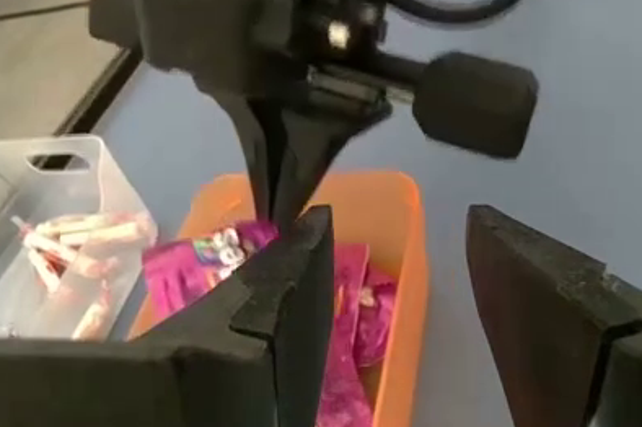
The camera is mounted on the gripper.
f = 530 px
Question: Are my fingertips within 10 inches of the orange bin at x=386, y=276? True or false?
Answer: True

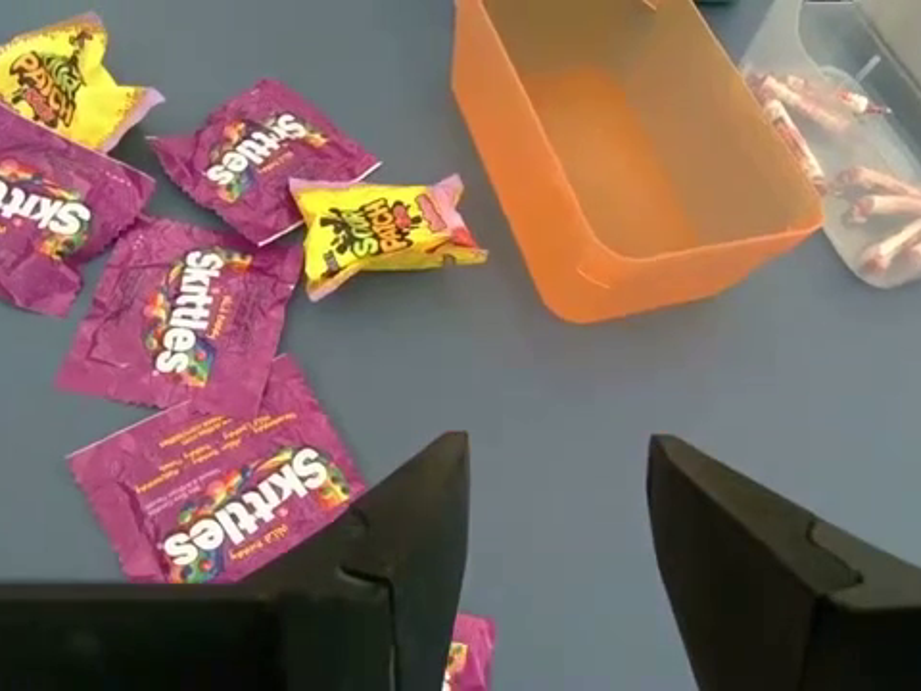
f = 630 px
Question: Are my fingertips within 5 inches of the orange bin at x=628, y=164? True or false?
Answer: False

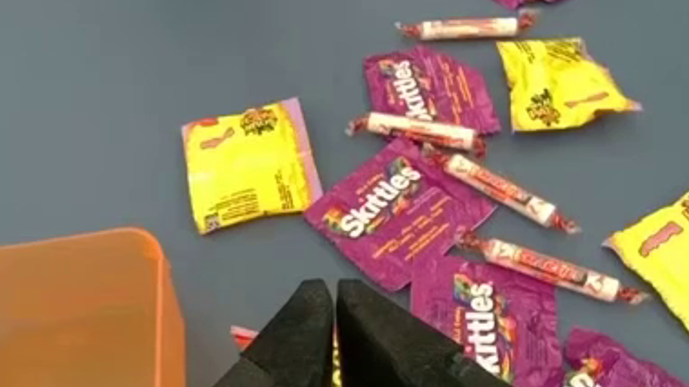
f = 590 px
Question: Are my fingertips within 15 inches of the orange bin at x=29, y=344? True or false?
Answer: True

